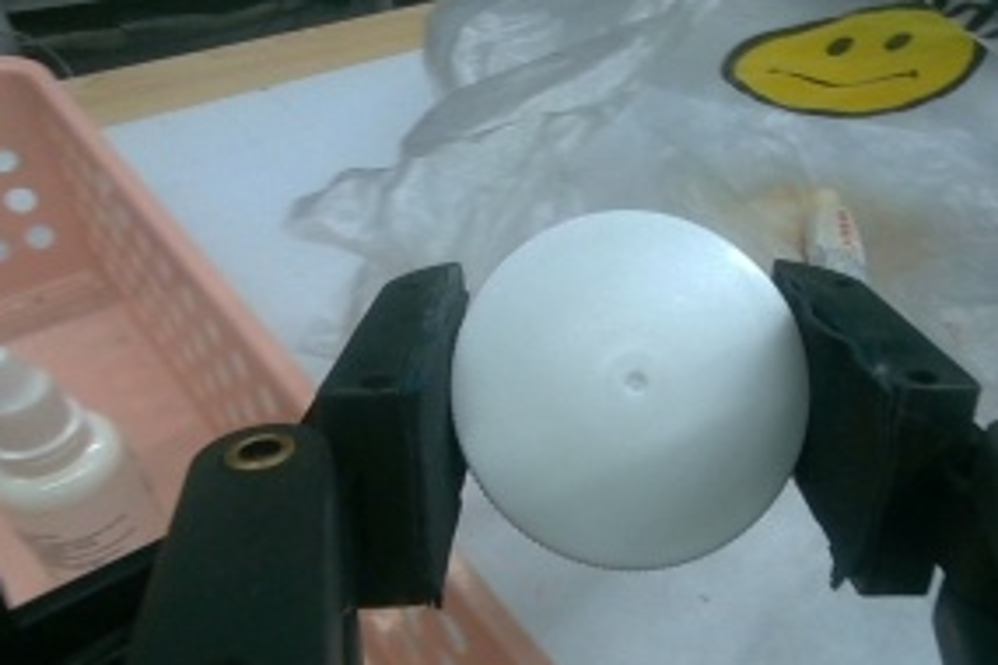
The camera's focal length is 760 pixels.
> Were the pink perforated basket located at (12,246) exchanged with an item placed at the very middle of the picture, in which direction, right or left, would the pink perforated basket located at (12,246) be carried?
right
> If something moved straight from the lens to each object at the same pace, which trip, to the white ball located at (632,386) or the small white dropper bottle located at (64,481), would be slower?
the small white dropper bottle
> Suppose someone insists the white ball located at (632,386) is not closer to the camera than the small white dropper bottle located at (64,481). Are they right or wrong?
wrong
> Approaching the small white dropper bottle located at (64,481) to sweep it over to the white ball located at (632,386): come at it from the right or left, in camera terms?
left
